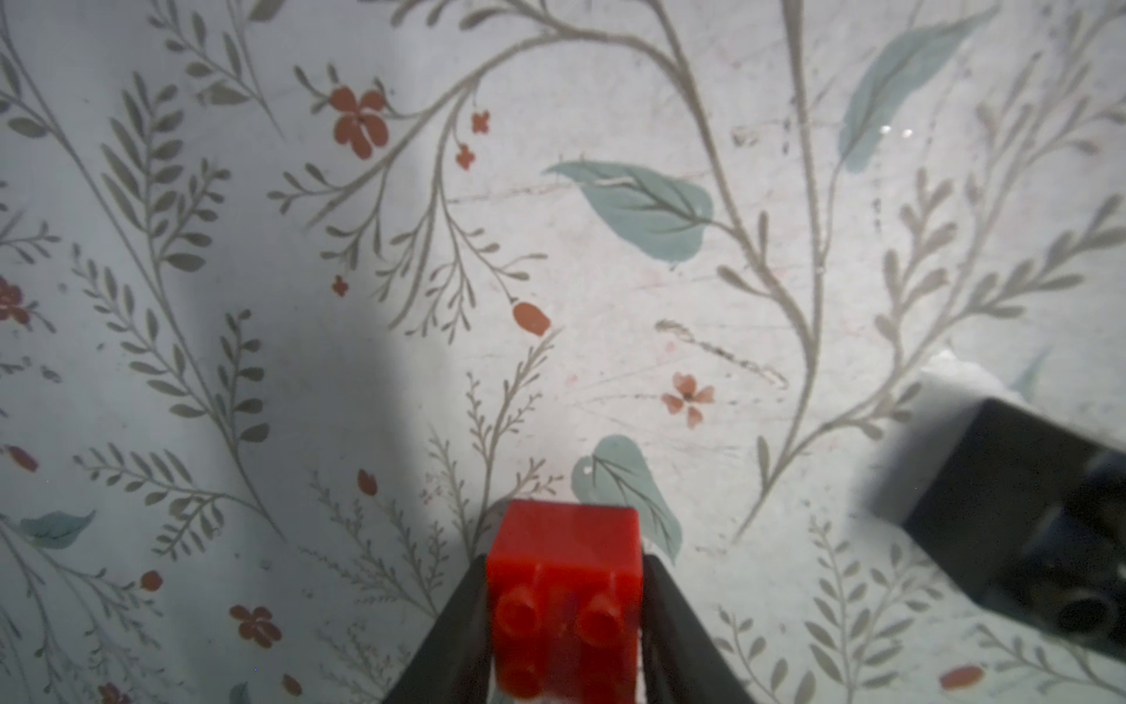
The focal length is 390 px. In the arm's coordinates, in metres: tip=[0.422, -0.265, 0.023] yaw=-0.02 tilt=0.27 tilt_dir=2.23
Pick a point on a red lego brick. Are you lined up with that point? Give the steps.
Red lego brick: at (565, 585)
Where the gripper would land: (562, 573)
Error right in the picture ≈ 0.003 m
Error up in the picture ≈ 0.009 m, ignoring height (the point only appears below the landing spot because of the viewpoint)
Picture right, in the arm's axes = (cos(yaw), sin(yaw)) = (cos(-0.02), sin(-0.02)) = (1.000, -0.020)
Picture up, in the arm's axes = (-sin(yaw), cos(yaw)) = (0.020, 1.000)
Move = error right * picture right + error up * picture up = 0.003 * (1.000, -0.020) + 0.009 * (0.020, 1.000) = (0.003, 0.009) m
New position = tip + move = (0.422, -0.265) + (0.003, 0.009) = (0.425, -0.256) m
Distance to move = sqrt(0.003^2 + 0.009^2) = 0.009 m
Lined up (within 0.02 m)? 0.009 < 0.02, so yes
